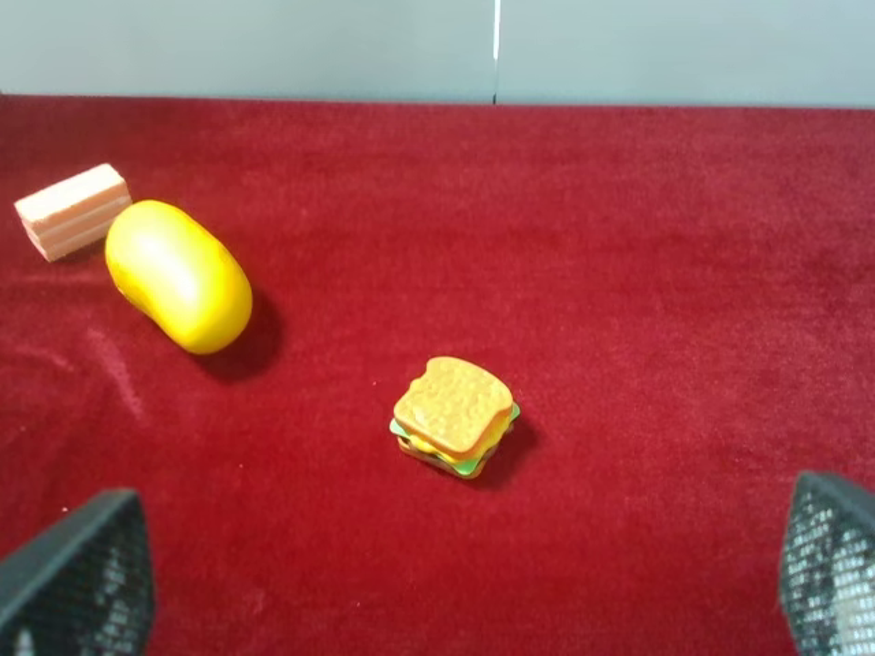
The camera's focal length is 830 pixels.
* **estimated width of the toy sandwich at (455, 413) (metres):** 0.06
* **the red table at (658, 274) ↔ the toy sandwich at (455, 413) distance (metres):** 0.19
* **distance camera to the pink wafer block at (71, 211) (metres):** 0.53
